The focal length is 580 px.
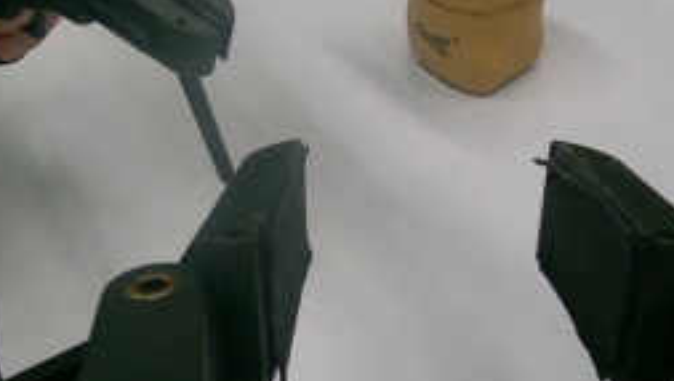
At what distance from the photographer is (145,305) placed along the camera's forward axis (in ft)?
0.22

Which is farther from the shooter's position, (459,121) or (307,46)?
(307,46)

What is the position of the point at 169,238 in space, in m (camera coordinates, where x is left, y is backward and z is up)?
(0.087, -0.312, -0.025)

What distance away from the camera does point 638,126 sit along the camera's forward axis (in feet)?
1.00

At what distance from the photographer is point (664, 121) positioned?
11.99 inches

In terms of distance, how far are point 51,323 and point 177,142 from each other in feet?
0.41

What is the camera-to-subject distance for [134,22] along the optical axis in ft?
0.62

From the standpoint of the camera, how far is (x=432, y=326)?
254mm

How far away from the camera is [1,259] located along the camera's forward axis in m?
0.32

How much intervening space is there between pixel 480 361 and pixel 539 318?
32mm

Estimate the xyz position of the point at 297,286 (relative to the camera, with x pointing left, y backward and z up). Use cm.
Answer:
(0.6, -9.0, -1.5)

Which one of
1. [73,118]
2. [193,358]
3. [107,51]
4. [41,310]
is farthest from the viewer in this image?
[107,51]

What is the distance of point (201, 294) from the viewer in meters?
0.07

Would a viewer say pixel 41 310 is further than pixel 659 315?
Yes

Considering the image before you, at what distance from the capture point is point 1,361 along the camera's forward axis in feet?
0.93

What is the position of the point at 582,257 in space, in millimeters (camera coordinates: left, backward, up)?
(-37, -85, -10)

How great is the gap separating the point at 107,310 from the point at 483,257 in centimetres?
22.6

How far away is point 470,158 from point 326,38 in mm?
154

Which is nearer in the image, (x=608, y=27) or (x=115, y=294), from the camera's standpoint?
(x=115, y=294)

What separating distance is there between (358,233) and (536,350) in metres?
0.10

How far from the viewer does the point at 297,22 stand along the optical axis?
427 millimetres

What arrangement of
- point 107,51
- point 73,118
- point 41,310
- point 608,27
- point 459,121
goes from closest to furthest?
1. point 41,310
2. point 459,121
3. point 608,27
4. point 73,118
5. point 107,51

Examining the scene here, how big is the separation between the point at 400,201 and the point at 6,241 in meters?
0.22
